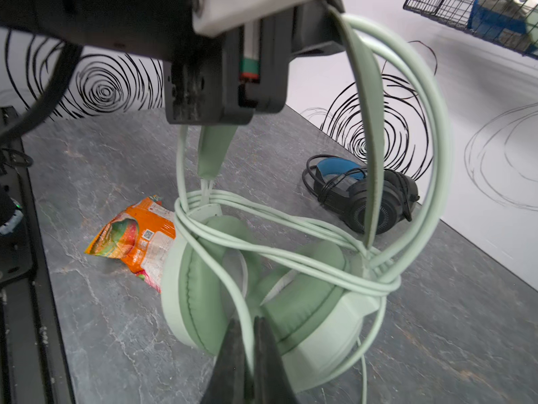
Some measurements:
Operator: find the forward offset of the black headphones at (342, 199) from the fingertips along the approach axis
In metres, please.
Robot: Approximately 0.31 metres.
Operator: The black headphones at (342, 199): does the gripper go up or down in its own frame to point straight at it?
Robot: The gripper should go down.
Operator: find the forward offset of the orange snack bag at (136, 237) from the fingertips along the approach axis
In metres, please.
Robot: Approximately 0.18 metres.
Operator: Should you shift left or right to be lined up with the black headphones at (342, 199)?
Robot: Right, as far as I can tell.
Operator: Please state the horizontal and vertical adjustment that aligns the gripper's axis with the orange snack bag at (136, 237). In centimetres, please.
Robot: It's 14 centimetres to the left and 9 centimetres down.
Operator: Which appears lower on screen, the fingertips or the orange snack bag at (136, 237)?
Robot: The fingertips are lower in the shot.
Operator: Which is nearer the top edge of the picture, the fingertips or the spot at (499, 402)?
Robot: The fingertips are closer to the top edge than the spot at (499, 402).
